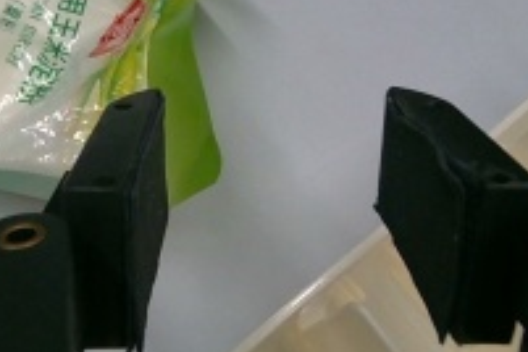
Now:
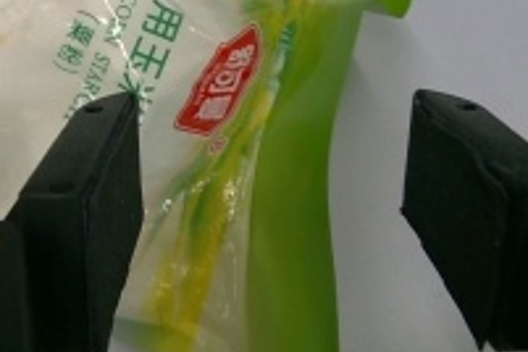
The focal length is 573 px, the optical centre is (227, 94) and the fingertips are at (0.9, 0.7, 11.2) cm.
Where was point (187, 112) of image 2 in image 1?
[98, 48]
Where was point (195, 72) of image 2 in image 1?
[100, 31]
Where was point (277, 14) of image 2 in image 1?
out of view
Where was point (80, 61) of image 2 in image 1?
[14, 27]
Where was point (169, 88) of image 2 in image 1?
[83, 41]
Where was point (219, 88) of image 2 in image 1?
[118, 33]
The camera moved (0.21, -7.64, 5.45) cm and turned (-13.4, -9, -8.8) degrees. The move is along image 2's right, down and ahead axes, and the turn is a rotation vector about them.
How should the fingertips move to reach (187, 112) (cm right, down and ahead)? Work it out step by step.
Same point in image 1: (98, 48)
Lens distortion: small
With the camera's turn undone = (98, 48) rotated by (13.4, 9, 8.8) degrees = (205, -102)
Shift in y = -102 − 112 = -214 px
Pixels from centre = -102 − 94 = -196 px
Depth = (focal length × move down − pixels from centre × move ahead) ÷ shift = (573 × (-7.64) − (-196) × 5.45) ÷ (-214) = (-4377.72 − (-1068.2)) ÷ (-214) = -3309.52 ÷ (-214) = 15.5 cm
Right of the camera = (x − centre x) × depth ÷ focal length = (187 − 227) × 15.5 ÷ 573 = -1.1 cm
Down from the camera = (y − centre y) × depth ÷ focal length = (112 − 94) × 15.5 ÷ 573 = 0.5 cm
From the fingertips = (right, down, depth) − fingertips = (-1.1, 0.5, 15.5) − (0.9, 0.7, 11.2) = (-2.0, -0.2, 4.3) cm
Between the fingers? no
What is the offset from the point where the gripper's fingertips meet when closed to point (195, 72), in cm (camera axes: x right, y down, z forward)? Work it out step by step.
Same point in image 1: (100, 31)
Lens distortion: small
With the camera's turn undone = (100, 31) rotated by (13.4, 9, 8.8) degrees = (209, -121)
Shift in y = -121 − 72 = -193 px
Pixels from centre = -121 − 94 = -215 px
Depth = (focal length × move down − pixels from centre × move ahead) ÷ shift = (573 × (-7.64) − (-215) × 5.45) ÷ (-193) = (-4377.72 − (-1171.75)) ÷ (-193) = -3205.97 ÷ (-193) = 16.6 cm
Right of the camera = (x − centre x) × depth ÷ focal length = (195 − 227) × 16.6 ÷ 573 = -0.9 cm
Down from the camera = (y − centre y) × depth ÷ focal length = (72 − 94) × 16.6 ÷ 573 = -0.6 cm
From the fingertips = (right, down, depth) − fingertips = (-0.9, -0.6, 16.6) − (0.9, 0.7, 11.2) = (-1.8, -1.3, 5.4) cm
Between the fingers? no
